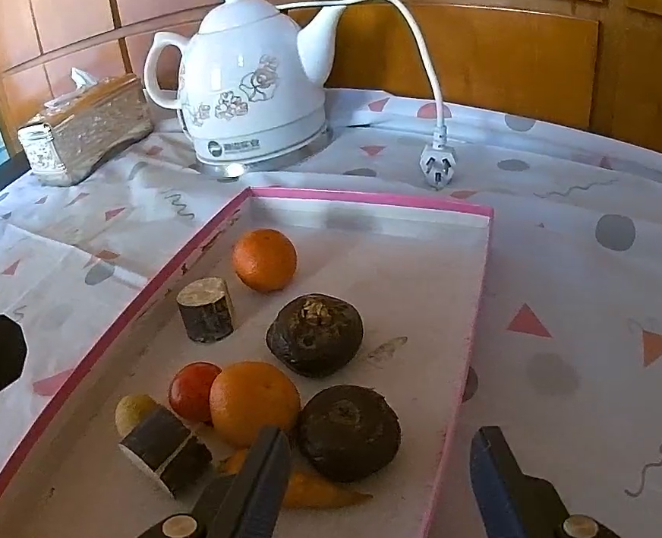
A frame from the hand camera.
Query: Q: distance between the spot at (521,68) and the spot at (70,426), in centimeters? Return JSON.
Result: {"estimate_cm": 49}
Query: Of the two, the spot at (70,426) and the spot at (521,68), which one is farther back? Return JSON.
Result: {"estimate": "spot at (521,68)"}
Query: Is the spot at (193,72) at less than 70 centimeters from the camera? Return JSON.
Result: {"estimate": true}
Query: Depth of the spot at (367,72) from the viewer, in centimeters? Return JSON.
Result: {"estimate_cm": 52}
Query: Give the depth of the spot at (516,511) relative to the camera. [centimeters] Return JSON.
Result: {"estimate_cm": 7}
